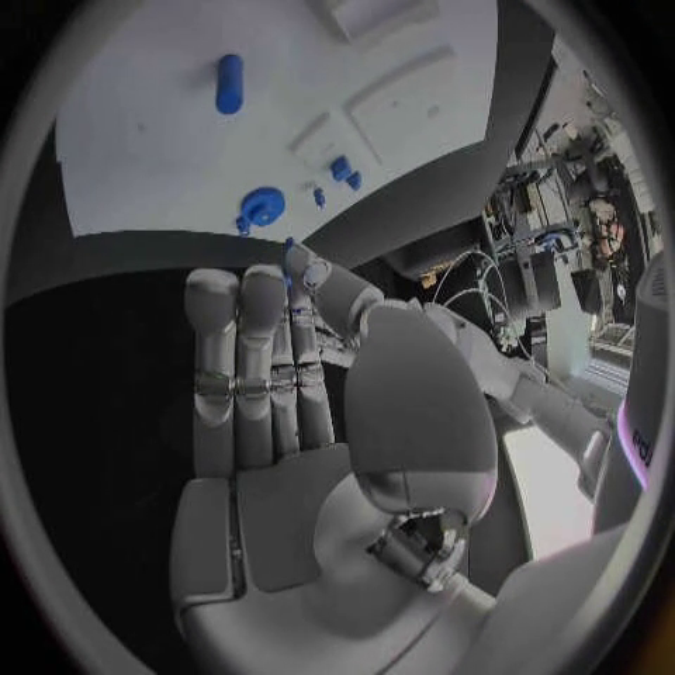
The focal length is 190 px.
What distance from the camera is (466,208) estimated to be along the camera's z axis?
41.5 cm

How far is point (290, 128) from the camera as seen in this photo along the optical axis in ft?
0.447

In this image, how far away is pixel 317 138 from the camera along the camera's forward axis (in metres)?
0.155

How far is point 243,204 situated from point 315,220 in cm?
15.4

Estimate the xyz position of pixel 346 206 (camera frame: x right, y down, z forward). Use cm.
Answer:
(2.8, -19.0, 31.4)

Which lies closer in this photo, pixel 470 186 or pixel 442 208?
pixel 470 186

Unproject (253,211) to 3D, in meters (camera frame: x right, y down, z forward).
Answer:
(-0.103, -0.133, 0.220)

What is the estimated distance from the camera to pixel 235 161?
14.6 cm

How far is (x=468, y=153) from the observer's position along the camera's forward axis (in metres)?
0.202

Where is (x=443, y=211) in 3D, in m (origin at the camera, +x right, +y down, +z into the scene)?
(0.303, -0.270, 0.417)

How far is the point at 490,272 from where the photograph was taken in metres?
0.952

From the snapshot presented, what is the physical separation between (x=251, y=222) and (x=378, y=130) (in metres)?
0.186

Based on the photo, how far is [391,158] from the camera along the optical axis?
20.7 cm

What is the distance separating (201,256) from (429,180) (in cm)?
43.3

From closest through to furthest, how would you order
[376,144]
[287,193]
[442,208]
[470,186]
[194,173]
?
[194,173] → [376,144] → [287,193] → [470,186] → [442,208]

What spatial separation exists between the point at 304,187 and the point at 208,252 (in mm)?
198

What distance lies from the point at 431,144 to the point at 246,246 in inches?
13.47

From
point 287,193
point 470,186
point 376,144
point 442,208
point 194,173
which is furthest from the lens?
point 442,208

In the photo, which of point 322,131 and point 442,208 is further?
point 442,208

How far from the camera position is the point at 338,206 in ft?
1.000

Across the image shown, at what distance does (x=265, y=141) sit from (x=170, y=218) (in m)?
0.143

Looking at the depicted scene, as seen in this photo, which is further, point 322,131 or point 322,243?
point 322,243

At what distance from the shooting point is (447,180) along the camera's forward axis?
10.93 inches
